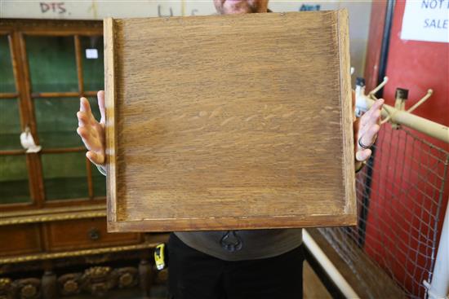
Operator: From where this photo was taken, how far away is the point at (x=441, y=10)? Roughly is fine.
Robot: Close to 166 cm.
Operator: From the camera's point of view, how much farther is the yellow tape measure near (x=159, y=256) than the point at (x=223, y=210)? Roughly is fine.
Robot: The yellow tape measure near (x=159, y=256) is farther by 44 cm.
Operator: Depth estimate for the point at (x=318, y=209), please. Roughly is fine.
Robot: I'd estimate 124 cm.
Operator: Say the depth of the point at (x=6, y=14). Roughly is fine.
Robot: It's roughly 215 cm from the lens.
